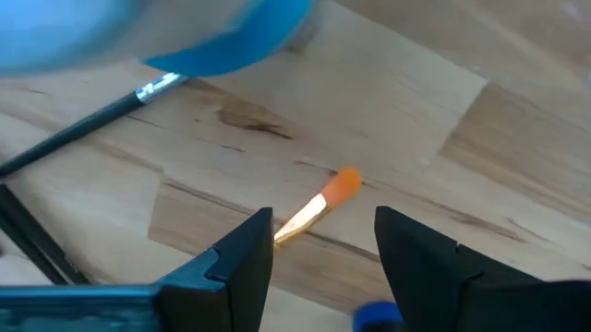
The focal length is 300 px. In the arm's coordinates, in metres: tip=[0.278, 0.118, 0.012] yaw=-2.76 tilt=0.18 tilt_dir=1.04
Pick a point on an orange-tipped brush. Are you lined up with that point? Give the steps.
Orange-tipped brush: at (342, 188)
Going straight down, the gripper lands at: (333, 186)
Gap right in the image ≈ 0.004 m
Gap up in the image ≈ -0.001 m
Image right, in the arm's axes = (cos(yaw), sin(yaw)) = (cos(-2.76), sin(-2.76)) = (-0.928, -0.372)
Image up, in the arm's axes = (-sin(yaw), cos(yaw)) = (0.372, -0.928)
Move = gap right × image right + gap up × image up = 0.004 × (-0.928, -0.372) + (-0.001) × (0.372, -0.928) = (-0.004, -0.001) m
Goal = tip + move = (0.278, 0.118) + (-0.004, -0.001) = (0.274, 0.117) m
Distance to move = √((-0.004)² + (-0.001)²) = 0.004 m
Lined up (within 0.02 m)? 0.004 < 0.02, so yes
